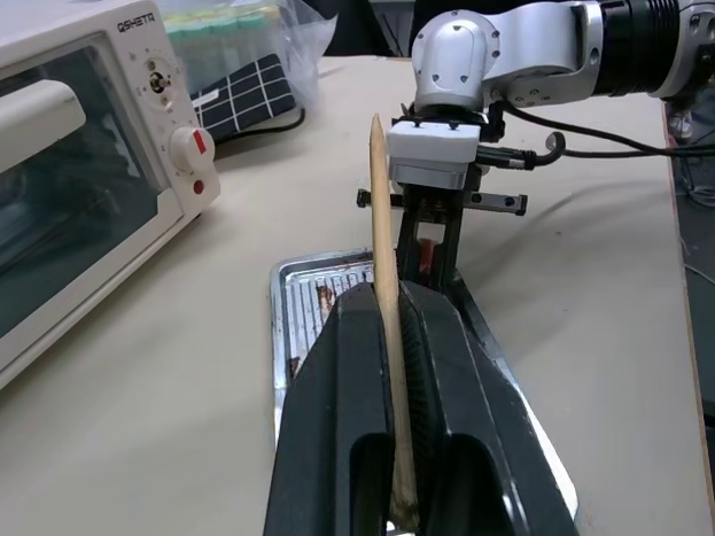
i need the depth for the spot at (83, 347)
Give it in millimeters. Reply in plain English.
The spot at (83, 347) sits about 319 mm away.

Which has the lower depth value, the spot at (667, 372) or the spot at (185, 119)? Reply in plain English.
The spot at (667, 372) sits closer.

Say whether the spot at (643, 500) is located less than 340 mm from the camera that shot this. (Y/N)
Y

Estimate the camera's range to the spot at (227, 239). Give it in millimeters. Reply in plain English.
It's 406 mm away.

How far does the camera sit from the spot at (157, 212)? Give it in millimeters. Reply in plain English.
Roughly 358 mm.

